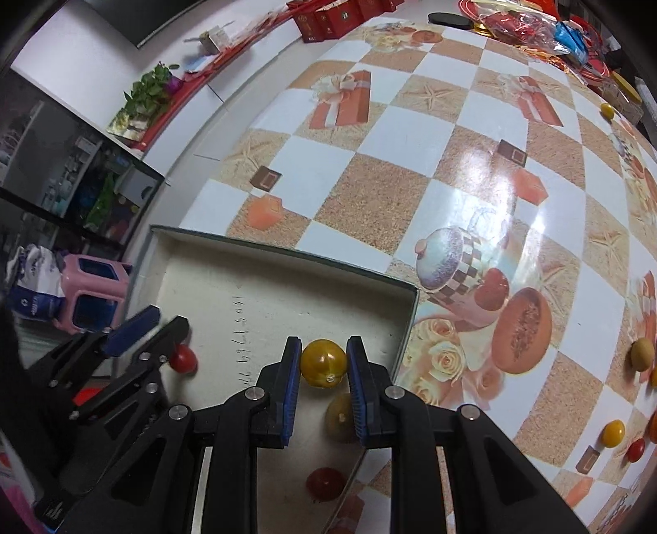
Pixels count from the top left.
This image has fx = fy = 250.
Input: Estimate the distance between the camera and pixel [361, 161].
Output: 17.8 cm
Input: Distance of pixel [420, 223] from the lens?
Output: 15.3 cm
Input: Depth of pixel [212, 119] minus depth of pixel [172, 294]?
Output: 99.9 cm
Input: How far is it from pixel [172, 294] over to pixel [361, 161]?
Output: 18.7 cm
Input: Tell me whether pixel [197, 176] is closer to the camera than pixel [217, 286]. True or false?
Output: false
Input: Range to pixel [478, 100]?
Output: 16.7 cm
Input: Let me check the distance from pixel [478, 100] to pixel [217, 286].
Output: 27.8 cm
Input: Report the point-to-point distance between pixel [197, 176] and pixel [420, 223].
Output: 128.3 cm
